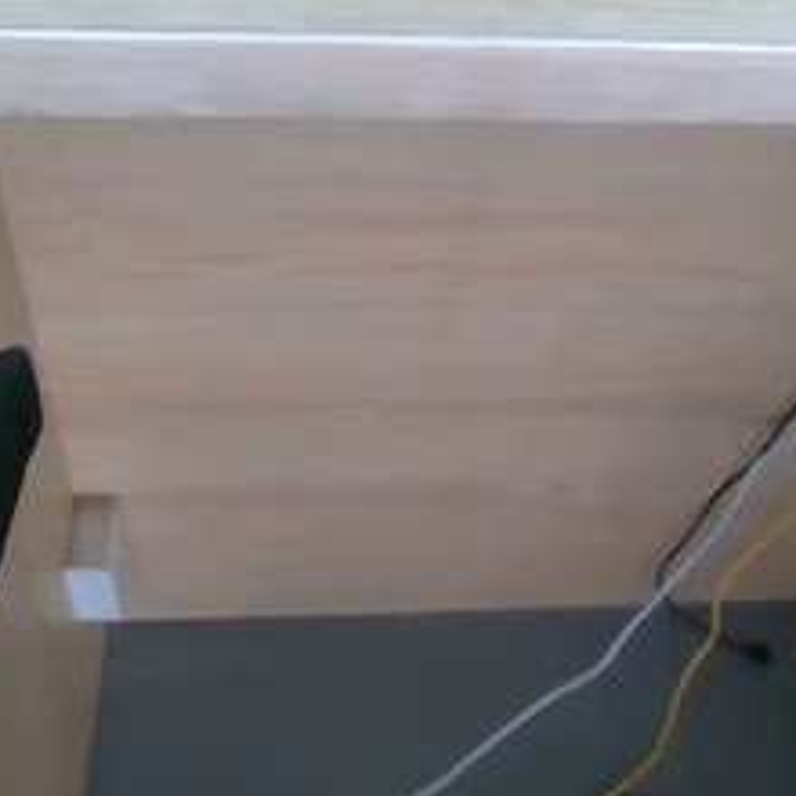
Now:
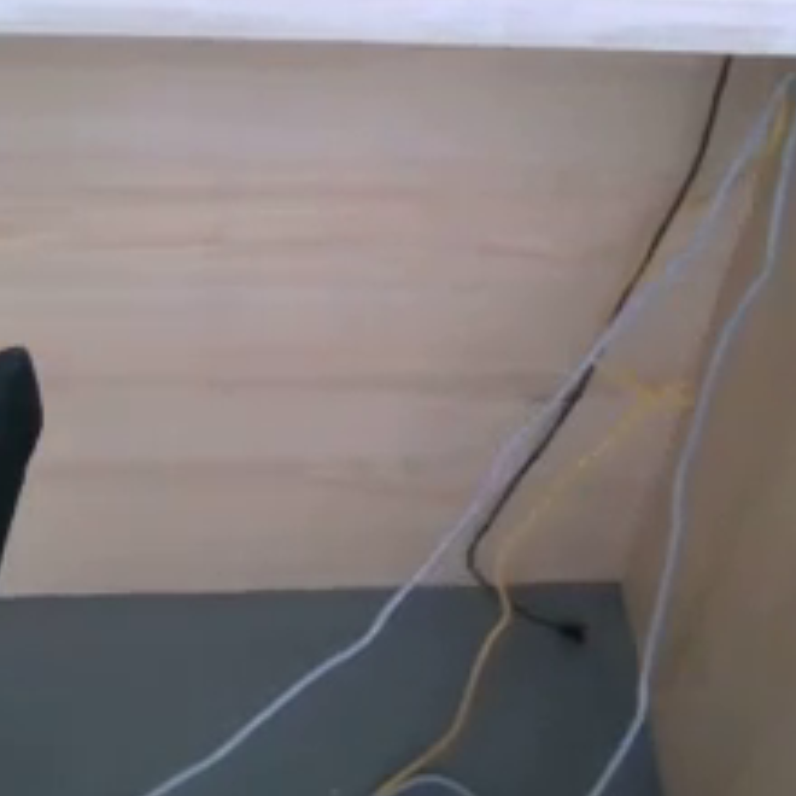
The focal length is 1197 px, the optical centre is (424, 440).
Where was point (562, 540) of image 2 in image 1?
[750, 558]
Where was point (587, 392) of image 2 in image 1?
out of view
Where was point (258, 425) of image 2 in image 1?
[467, 448]
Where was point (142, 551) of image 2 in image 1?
[329, 575]
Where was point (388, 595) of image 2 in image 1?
[570, 615]
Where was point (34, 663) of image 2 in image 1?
[219, 691]
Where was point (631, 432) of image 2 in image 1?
out of view
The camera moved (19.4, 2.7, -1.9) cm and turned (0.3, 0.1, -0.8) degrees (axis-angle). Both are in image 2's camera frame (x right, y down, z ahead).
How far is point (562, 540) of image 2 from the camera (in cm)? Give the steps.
Same point in image 1: (750, 558)
Lens distortion: small
Without the rotation = (750, 558) rotated by (-0.3, -0.1, 0.8) degrees = (746, 569)
Shift in x = 746 − 562 = 184 px
Pixels from centre = 746 − 424 = 322 px
Depth = (focal length × move right − pixels from centre × move ahead) ÷ shift = (1197 × 19.4 − 322 × (-1.9)) ÷ 184 = (23221.8 − (-611.8)) ÷ 184 = 23833.6 ÷ 184 = 129.5 cm
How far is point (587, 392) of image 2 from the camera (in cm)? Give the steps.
Same point in image 1: out of view, so can't triangulate
Estimated depth ≈ 111.7 cm
